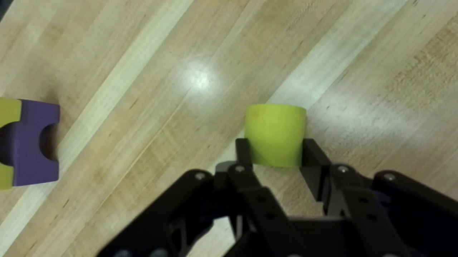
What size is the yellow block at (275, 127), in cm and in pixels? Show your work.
Physical span ~ 3.6 cm
Opposite edges: (272, 165), (277, 104)
Apparent span = sqrt((277 - 272)**2 + (165 - 104)**2) = 61 px
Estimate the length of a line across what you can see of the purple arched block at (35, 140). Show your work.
Physical span ~ 7.5 cm
Opposite edges: (34, 183), (36, 101)
Apparent span = sqrt((36 - 34)**2 + (183 - 101)**2) = 82 px
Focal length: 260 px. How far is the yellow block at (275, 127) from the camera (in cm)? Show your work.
Distance = focal length * physical span / apparent span = 260 * 3.6 / 61 = 15.3 cm
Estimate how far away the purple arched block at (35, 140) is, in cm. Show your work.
Distance = focal length * physical span / apparent span = 260 * 7.5 / 82 = 23.8 cm
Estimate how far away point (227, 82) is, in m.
0.205
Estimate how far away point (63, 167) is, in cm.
25.8
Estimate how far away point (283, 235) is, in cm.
7.5
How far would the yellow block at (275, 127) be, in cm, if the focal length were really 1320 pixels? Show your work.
Distance = focal length * physical span / apparent span = 1320 * 3.6 / 61 = 77.9 cm
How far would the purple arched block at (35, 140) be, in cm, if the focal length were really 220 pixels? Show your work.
Distance = focal length * physical span / apparent span = 220 * 7.5 / 82 = 20.1 cm
